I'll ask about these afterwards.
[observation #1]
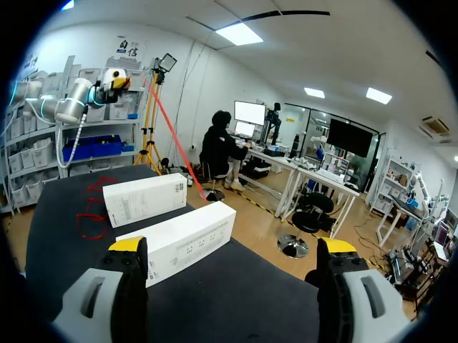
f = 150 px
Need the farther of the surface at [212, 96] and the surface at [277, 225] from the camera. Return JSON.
{"estimate": "surface at [212, 96]"}

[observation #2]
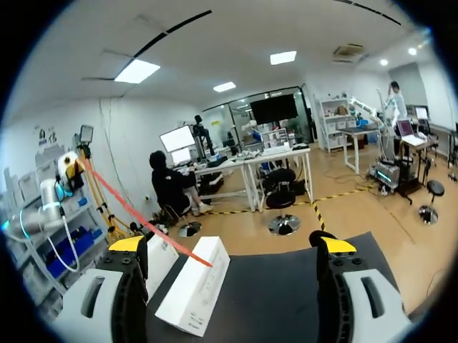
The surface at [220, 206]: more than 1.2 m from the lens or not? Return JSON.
{"estimate": true}

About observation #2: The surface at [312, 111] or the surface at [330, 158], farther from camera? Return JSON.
{"estimate": "surface at [312, 111]"}

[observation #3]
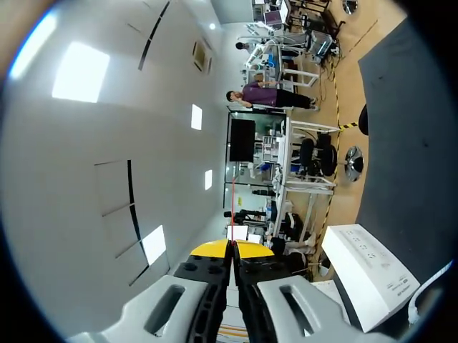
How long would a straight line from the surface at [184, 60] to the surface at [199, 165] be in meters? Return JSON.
{"estimate_m": 2.67}

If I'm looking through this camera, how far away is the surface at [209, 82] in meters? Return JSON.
{"estimate_m": 3.81}

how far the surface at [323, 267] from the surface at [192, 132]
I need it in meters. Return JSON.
{"estimate_m": 3.64}

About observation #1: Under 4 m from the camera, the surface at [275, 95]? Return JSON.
{"estimate": false}

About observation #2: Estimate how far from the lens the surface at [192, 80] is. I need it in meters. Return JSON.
{"estimate_m": 3.06}

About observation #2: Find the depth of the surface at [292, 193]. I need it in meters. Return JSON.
{"estimate_m": 1.54}

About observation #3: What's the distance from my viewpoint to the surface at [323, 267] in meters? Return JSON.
{"estimate_m": 1.45}

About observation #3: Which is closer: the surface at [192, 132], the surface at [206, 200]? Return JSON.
{"estimate": "surface at [192, 132]"}

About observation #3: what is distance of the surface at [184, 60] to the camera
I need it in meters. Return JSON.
{"estimate_m": 2.33}

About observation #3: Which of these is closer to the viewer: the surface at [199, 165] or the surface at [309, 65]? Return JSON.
{"estimate": "surface at [309, 65]"}

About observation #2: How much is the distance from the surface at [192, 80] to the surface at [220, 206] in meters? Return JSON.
{"estimate_m": 2.96}

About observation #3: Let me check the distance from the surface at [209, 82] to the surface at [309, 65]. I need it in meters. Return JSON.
{"estimate_m": 2.80}

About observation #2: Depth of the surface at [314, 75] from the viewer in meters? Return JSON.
{"estimate_m": 3.24}

